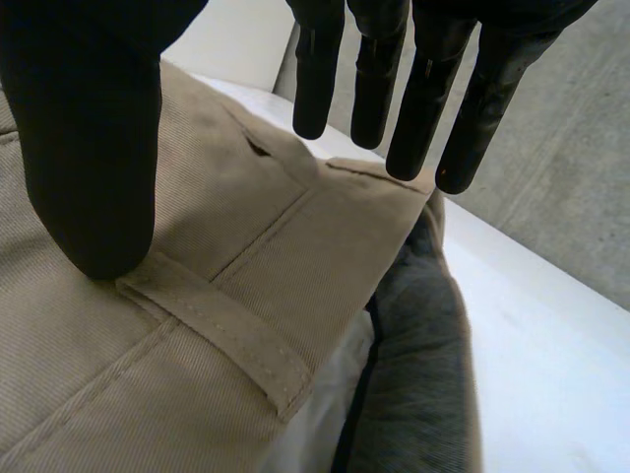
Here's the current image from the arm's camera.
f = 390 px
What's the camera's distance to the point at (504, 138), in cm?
53.3 centimeters
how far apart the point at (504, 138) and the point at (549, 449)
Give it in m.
0.445 meters
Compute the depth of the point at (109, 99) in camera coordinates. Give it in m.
0.061 meters
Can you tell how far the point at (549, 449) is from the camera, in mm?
188 millimeters
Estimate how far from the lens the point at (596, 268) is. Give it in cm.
46.6 centimeters
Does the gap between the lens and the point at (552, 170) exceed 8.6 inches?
Yes
